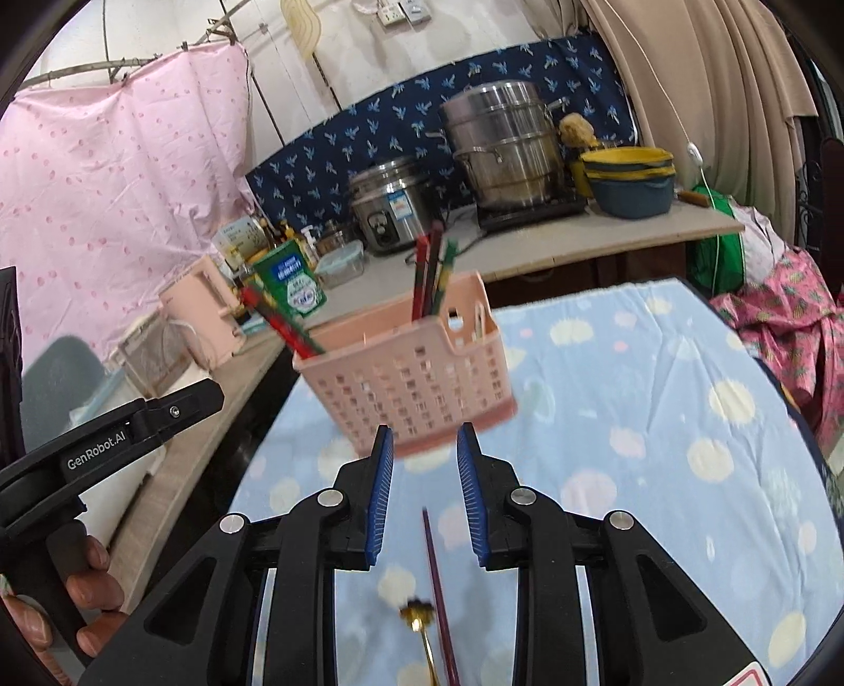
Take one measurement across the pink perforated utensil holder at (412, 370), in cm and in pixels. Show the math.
Real size ≈ 17.7 cm
Edges: (324, 406), (501, 341)
Size in pixels = √((501 − 324)² + (406 − 341)²) = 189 px
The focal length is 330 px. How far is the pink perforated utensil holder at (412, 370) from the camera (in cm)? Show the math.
Depth = focal length × real size / size in pixels = 330 × 17.7 / 189 = 30.9 cm
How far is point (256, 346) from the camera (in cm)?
67.9
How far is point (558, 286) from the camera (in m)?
0.69
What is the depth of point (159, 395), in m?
0.55
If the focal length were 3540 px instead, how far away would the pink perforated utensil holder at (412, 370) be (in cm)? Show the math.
Depth = focal length × real size / size in pixels = 3540 × 17.7 / 189 = 331.5 cm
